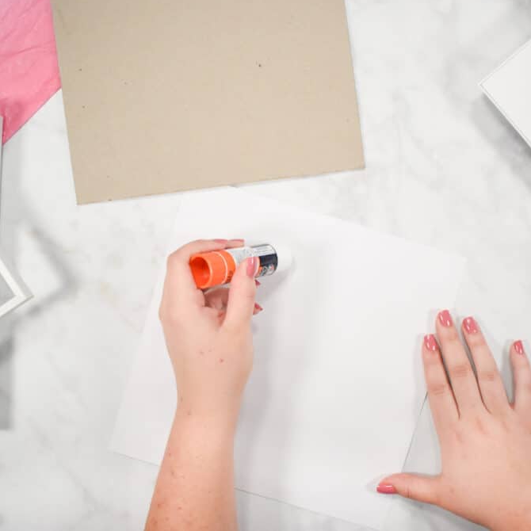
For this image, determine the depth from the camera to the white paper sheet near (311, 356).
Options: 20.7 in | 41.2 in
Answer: 20.7 in
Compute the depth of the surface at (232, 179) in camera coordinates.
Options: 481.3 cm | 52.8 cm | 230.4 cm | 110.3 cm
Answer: 52.8 cm
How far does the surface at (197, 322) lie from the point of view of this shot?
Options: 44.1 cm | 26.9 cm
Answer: 44.1 cm
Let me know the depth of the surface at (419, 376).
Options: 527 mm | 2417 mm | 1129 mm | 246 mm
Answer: 527 mm
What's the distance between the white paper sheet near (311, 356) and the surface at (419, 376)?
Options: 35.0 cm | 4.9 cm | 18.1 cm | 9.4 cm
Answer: 9.4 cm
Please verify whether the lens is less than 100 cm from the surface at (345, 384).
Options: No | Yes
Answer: Yes
